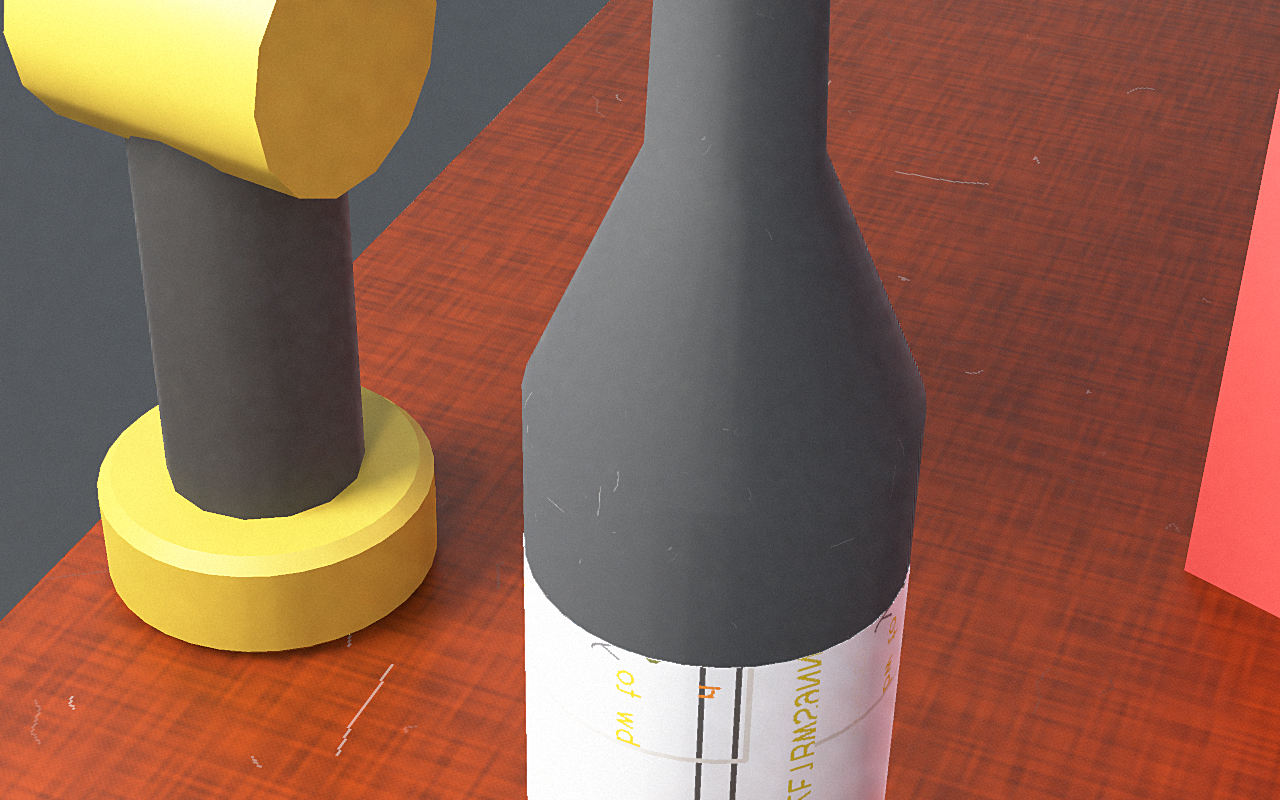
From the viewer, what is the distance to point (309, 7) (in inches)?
21.48

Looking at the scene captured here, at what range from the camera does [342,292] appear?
619 millimetres

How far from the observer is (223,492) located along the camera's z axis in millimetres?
637

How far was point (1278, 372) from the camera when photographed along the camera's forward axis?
0.63 metres

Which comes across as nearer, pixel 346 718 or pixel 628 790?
pixel 628 790

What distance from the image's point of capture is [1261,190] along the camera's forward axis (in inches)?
23.97

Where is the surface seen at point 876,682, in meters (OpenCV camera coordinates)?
(0.046, 0.055, 0.446)

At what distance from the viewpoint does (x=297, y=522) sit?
640 millimetres

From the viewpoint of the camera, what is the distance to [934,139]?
2.943 feet

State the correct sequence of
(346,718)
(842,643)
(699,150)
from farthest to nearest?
(346,718), (842,643), (699,150)

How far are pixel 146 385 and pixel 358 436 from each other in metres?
1.58

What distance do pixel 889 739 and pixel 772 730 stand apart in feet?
0.15

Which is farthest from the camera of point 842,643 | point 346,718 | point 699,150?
point 346,718

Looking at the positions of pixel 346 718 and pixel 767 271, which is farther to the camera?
pixel 346 718

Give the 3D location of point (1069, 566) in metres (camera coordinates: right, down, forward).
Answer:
(0.128, 0.049, 0.685)

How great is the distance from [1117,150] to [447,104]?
182.3 centimetres

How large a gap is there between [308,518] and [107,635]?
68 mm

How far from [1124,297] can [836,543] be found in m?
0.42

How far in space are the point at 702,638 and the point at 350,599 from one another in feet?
0.79

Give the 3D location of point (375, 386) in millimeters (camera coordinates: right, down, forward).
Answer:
(-87, -4, 755)

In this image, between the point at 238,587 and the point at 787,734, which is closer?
the point at 787,734

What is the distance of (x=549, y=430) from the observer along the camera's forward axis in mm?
417

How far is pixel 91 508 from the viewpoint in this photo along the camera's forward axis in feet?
6.67
